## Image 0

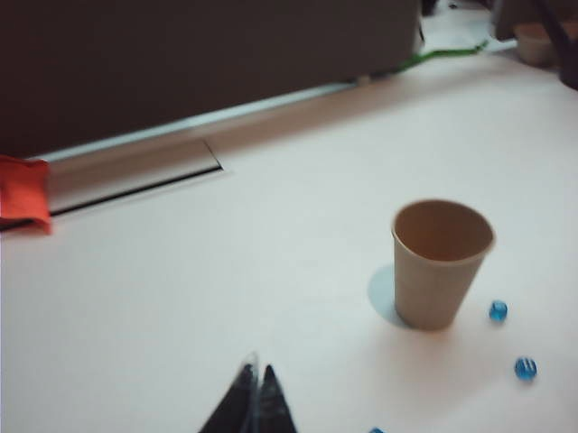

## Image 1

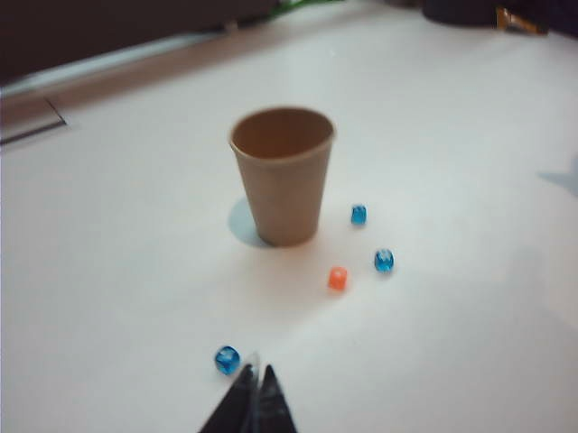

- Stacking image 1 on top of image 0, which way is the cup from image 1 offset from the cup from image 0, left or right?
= left
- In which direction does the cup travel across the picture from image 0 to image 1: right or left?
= left
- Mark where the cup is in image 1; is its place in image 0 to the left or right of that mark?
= right
